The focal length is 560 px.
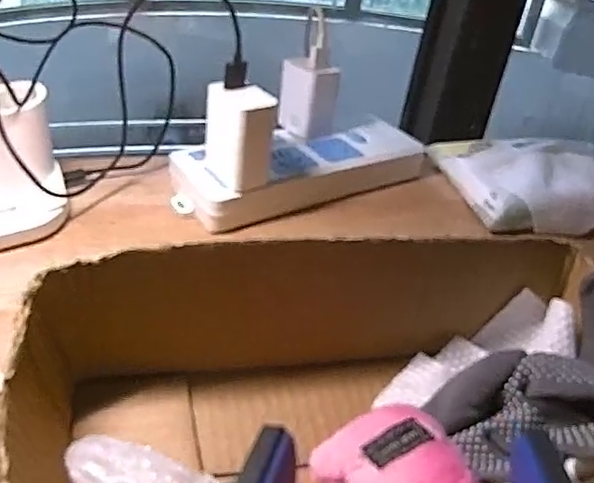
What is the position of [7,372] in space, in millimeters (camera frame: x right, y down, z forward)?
(-97, 39, 162)

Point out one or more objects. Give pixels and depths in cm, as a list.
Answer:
- power strip [313, 174]: 37.6 cm
- pink plush [403, 481]: 17.7 cm
- open cardboard box [295, 264]: 23.7 cm

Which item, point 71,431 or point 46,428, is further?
point 71,431

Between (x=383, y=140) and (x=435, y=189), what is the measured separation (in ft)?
0.187

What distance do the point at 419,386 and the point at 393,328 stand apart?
32 mm

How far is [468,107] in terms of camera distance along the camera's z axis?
0.535 metres

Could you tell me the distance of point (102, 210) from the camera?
14.17 inches

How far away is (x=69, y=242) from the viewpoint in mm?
330

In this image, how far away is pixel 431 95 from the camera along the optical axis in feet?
1.778

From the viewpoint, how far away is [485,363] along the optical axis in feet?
0.736

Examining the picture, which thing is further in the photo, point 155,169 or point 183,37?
point 183,37

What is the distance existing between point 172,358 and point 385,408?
0.099 meters

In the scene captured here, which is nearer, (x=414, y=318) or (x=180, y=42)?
(x=414, y=318)

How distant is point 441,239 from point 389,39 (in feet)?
1.302

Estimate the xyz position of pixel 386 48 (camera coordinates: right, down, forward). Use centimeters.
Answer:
(9.2, -21.5, 58.2)

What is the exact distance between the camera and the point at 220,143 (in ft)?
1.117

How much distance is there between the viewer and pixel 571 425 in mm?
200

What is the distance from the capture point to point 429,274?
0.253 meters
